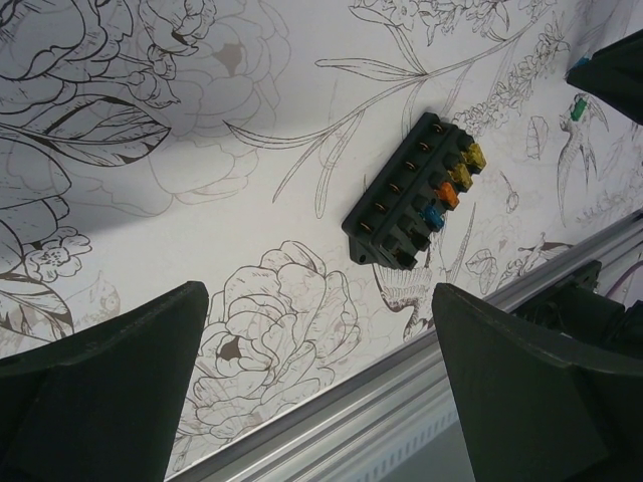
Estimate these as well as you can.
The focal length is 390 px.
The distance from the camera to the fuse box @ (412,191) comes out to 0.235 m.
From where the picture was taken, point (304,27) is about 0.185 m away.
Ranking point (569,19) and point (320,251) by depth, the farther comes out as point (569,19).
From where the picture was taken, point (389,172) is about 0.243 m away.
From the viewpoint of this photo, point (541,206) is 0.396 m away.
